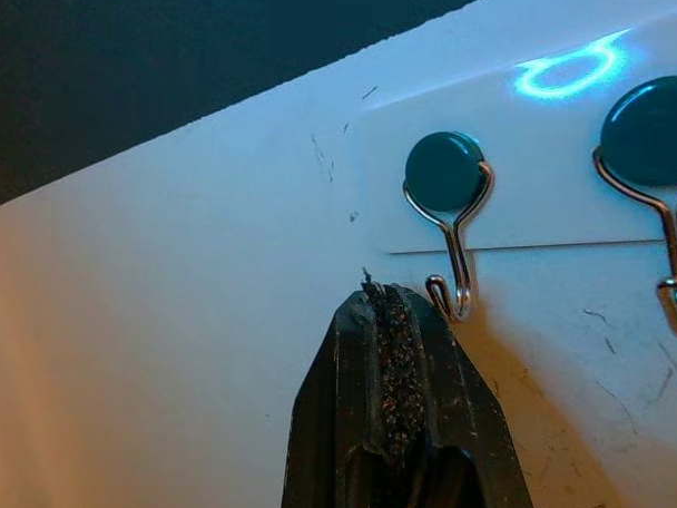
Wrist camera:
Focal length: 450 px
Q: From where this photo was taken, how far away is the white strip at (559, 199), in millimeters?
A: 95 mm, roughly.
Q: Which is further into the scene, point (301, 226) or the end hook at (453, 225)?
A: Farther: point (301, 226)
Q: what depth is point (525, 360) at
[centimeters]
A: I'd say 10.5 cm.
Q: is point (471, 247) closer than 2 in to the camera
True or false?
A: false
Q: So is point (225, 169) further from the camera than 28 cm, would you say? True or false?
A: false
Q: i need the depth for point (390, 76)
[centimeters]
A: 11.2 cm or so.
